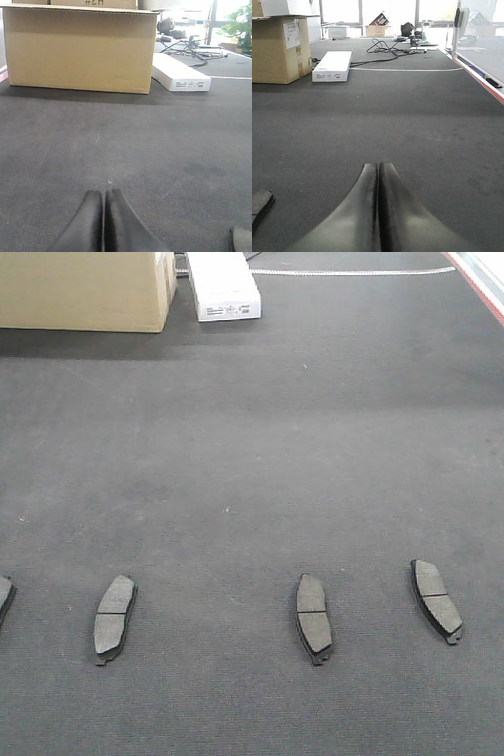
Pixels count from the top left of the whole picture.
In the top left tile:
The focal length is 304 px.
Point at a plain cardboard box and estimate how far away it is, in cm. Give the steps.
Position in the image: (79, 49)
Edges: (5, 44), (152, 52)
Size in the image = √((152 - 5)² + (52 - 44)²) = 147 px
True size ≈ 44.7 cm
Distance from the camera = focal length · true size / size in the image = 304 · 44.7 / 147 = 92.4 cm
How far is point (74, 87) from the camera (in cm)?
97.7
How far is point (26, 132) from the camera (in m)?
0.640
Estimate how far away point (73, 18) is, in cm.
89.3
